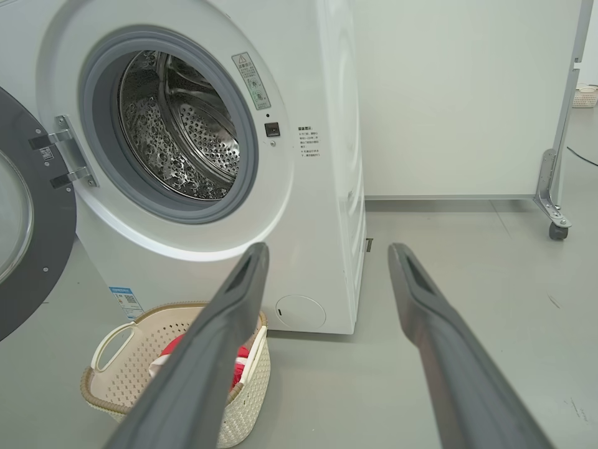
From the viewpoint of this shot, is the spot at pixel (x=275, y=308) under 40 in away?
Yes
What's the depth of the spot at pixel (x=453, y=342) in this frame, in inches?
Approximately 2.6 in.
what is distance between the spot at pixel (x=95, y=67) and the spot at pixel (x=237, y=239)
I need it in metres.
About 0.351 m.
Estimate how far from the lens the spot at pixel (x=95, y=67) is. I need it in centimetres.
Estimated at 47.4 cm.
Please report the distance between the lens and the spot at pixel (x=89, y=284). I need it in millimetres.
983 mm from the camera.
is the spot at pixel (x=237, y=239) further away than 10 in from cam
Yes
